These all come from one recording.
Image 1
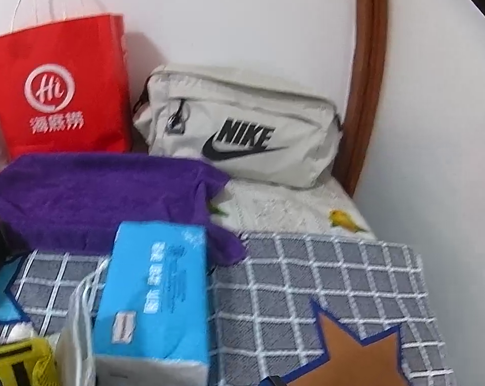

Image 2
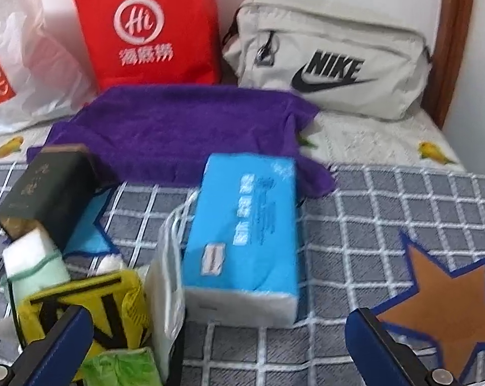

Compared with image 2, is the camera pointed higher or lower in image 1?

Higher.

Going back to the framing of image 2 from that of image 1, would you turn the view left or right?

Left.

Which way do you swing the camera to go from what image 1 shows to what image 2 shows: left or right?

Left.

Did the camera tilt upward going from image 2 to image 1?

Yes.

